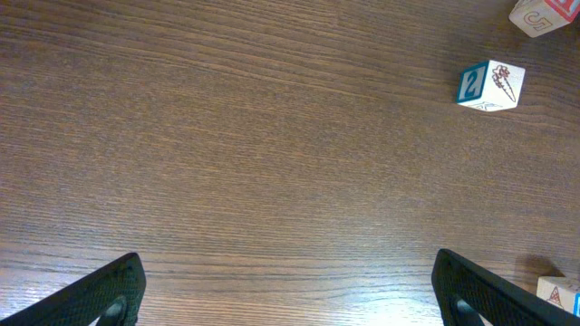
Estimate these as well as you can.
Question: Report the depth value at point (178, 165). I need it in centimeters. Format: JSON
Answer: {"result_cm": 22}

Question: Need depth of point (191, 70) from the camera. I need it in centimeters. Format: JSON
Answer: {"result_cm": 22}

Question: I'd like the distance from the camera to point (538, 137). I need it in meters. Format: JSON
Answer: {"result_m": 0.26}

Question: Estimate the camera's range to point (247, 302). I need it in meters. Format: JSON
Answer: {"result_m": 0.23}

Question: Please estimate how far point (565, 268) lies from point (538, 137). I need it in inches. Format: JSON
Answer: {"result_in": 5}

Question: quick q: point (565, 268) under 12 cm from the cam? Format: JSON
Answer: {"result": false}

